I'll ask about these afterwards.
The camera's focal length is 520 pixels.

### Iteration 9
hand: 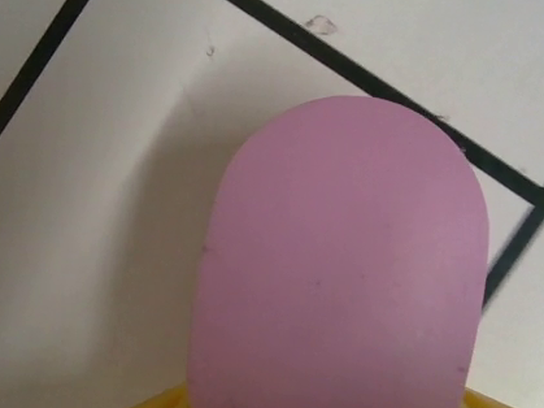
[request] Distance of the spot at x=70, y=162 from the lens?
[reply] 10.7cm
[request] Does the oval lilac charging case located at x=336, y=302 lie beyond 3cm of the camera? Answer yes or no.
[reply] yes

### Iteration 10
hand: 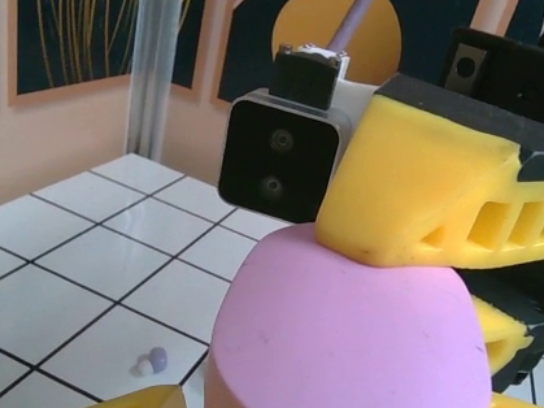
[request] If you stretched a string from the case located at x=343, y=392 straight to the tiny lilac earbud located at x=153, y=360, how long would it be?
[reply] 38.3cm
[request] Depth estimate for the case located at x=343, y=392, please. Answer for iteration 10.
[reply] 6.3cm
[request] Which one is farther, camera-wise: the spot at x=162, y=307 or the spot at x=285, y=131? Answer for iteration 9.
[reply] the spot at x=162, y=307

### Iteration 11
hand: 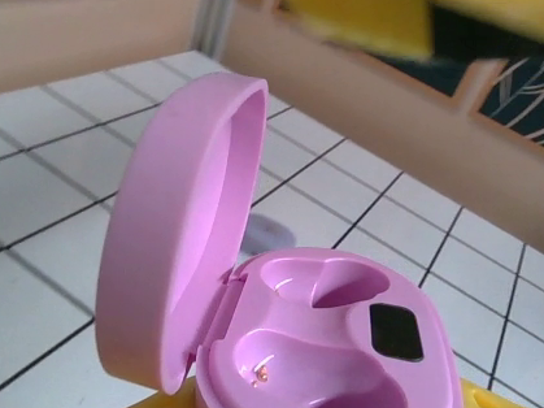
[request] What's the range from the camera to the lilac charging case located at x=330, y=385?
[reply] 7.6cm
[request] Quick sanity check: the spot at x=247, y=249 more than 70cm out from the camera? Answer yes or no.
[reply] no
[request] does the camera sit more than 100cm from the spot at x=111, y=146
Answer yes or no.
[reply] no
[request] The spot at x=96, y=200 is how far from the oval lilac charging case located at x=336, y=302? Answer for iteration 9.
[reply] 6.0cm
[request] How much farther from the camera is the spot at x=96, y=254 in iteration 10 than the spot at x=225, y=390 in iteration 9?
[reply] 47.5cm

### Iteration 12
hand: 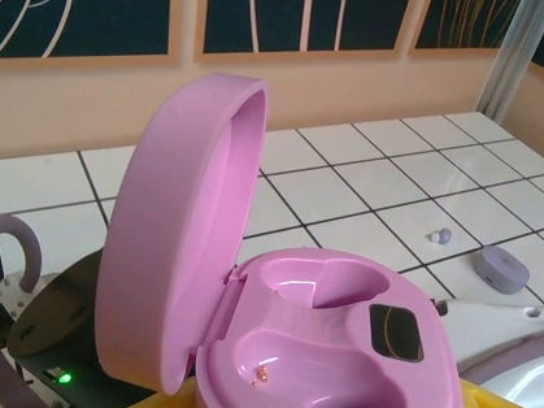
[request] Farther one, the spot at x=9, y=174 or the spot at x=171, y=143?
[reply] the spot at x=9, y=174
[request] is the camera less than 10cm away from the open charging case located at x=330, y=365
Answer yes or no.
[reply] yes
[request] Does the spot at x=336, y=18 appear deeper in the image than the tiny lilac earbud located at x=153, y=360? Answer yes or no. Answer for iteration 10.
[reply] yes
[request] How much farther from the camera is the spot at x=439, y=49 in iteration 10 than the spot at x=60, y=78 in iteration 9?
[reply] 53.8cm
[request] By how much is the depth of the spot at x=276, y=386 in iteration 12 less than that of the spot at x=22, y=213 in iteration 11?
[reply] 38.8cm
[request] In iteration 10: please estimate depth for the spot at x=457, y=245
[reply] 9.3cm
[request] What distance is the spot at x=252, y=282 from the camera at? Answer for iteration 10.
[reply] 8.1cm
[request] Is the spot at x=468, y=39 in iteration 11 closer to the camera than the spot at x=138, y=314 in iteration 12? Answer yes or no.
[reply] no
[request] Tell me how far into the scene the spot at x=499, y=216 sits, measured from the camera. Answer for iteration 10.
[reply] 9.7cm
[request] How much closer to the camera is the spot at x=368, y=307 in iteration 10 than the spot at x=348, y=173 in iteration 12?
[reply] 61.0cm
